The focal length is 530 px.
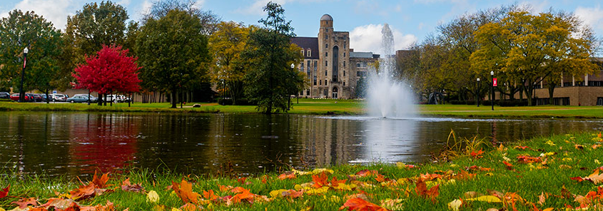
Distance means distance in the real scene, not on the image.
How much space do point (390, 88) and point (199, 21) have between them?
904 inches

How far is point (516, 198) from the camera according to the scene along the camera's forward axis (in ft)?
8.90

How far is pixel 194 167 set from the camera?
7739 mm

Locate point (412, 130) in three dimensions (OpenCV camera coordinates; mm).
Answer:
(3568, 806, 16622)

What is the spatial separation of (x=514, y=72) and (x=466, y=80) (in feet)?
26.6

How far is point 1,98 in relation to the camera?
69.4m

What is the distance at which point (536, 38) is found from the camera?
48850 mm

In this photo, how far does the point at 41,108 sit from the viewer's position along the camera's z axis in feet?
115

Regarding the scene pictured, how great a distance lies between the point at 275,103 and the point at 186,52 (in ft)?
51.7

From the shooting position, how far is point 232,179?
5675 mm

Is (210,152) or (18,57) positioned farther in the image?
(18,57)

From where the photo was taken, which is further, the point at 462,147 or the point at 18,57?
the point at 18,57

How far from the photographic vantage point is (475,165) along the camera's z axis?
5880 millimetres

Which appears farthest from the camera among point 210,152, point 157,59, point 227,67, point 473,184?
point 227,67

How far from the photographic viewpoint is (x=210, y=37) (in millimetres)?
60077

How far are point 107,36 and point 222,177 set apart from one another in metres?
56.7

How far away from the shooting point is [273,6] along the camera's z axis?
34821 millimetres

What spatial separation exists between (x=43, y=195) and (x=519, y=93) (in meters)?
77.8

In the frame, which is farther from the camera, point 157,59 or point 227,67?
point 227,67

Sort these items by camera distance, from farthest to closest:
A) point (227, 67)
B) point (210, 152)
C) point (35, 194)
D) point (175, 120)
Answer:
point (227, 67)
point (175, 120)
point (210, 152)
point (35, 194)

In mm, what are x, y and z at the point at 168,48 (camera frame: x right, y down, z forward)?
(-11000, -4814, 46401)

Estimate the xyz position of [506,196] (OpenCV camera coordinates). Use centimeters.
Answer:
(112, 50, 278)

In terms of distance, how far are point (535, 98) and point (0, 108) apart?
60.9 meters
